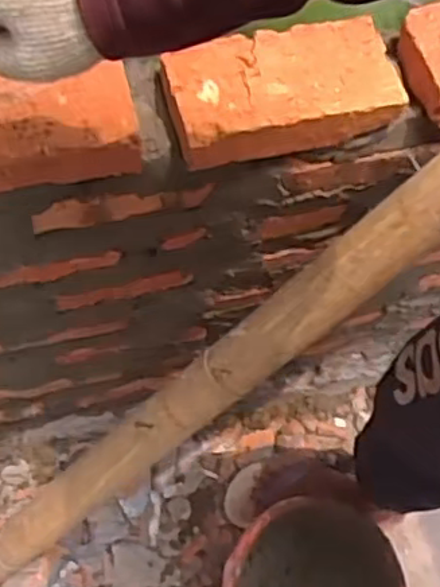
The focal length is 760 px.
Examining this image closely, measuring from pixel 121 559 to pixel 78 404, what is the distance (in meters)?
0.22

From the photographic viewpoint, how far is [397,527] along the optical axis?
3.760 ft

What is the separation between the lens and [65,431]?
1.10 metres

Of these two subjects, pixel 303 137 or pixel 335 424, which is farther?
pixel 335 424

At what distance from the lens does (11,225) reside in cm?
64.0

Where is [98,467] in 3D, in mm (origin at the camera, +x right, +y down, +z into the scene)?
(-130, 186, 820)

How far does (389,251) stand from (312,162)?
4.31 inches

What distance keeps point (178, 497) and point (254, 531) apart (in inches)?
7.43

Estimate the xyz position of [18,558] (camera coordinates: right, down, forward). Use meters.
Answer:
(-0.251, 0.326, 0.950)

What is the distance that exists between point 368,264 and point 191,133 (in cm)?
18.0

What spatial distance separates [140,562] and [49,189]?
65.2 cm

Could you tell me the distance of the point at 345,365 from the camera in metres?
1.18

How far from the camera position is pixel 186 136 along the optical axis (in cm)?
61.0

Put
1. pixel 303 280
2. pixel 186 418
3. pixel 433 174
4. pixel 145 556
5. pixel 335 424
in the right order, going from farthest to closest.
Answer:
pixel 335 424 > pixel 145 556 > pixel 186 418 > pixel 303 280 > pixel 433 174

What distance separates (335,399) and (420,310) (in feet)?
0.73

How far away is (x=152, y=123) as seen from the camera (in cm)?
65.3

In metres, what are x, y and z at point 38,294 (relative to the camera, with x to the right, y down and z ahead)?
(-0.183, 0.000, 0.757)

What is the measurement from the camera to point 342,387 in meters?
1.22

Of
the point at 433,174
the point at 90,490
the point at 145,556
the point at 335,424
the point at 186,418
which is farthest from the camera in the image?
the point at 335,424

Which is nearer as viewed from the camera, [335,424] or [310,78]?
[310,78]

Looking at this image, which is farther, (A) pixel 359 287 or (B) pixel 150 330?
(B) pixel 150 330

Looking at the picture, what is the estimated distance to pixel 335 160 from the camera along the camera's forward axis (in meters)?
0.68

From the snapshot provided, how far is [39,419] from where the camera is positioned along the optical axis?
1.07 meters
